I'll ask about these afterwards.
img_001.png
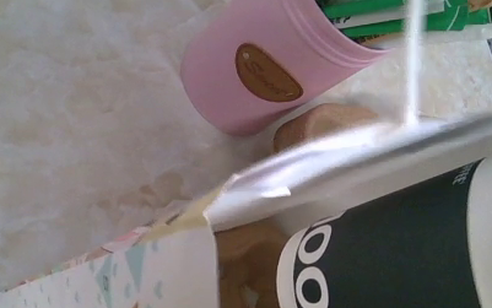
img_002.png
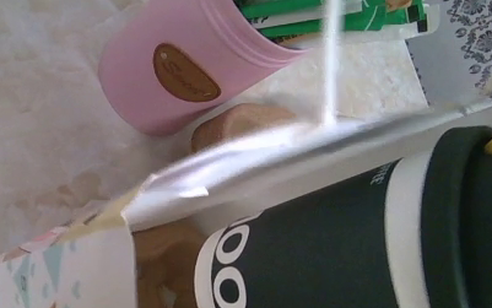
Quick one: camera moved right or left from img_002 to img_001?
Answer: left
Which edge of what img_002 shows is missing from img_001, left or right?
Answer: right
